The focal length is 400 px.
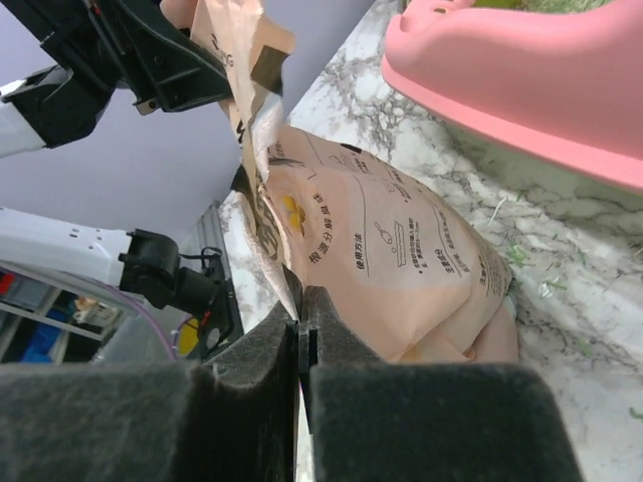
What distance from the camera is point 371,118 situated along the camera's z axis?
20.49 inches

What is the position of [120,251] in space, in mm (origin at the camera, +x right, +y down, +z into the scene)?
(-264, 11, 512)

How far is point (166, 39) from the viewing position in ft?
0.902

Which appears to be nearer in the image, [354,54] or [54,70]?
[54,70]

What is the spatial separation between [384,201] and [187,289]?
459 mm

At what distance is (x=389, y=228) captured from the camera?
179 mm

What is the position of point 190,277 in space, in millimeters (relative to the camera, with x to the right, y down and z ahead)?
(-196, 51, 583)

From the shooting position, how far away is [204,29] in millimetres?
259

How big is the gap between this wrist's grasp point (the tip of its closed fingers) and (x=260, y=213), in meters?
0.034

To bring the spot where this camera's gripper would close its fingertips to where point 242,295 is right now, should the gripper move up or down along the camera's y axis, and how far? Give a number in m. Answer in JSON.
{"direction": "down", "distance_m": 0.057}

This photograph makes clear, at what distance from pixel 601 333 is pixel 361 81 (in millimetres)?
485

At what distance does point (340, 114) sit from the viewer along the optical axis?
1.948ft

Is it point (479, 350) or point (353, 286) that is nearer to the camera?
point (353, 286)

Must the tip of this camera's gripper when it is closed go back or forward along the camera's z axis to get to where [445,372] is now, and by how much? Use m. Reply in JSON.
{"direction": "back", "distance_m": 0.115}

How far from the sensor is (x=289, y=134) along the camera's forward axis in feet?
0.597

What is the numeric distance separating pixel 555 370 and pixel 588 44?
0.176m

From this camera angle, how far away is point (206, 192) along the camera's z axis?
2.729 feet

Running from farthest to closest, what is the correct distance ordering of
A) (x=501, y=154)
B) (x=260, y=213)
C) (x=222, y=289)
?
(x=222, y=289) > (x=501, y=154) > (x=260, y=213)

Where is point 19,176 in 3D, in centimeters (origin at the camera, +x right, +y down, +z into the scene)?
(-55.7, -12.2, 71.7)

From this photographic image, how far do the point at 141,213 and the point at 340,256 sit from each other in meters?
0.764

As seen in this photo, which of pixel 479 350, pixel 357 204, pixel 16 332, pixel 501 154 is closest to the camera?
pixel 357 204

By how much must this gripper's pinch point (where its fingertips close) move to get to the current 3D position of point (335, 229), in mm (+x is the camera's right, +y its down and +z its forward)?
(12, -24, 14)

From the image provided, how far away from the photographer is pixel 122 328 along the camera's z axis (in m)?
0.925

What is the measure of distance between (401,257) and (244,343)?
4.12 inches

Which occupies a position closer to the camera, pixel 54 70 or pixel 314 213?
pixel 314 213

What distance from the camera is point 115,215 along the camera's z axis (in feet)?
2.641

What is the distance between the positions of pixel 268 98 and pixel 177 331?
577mm
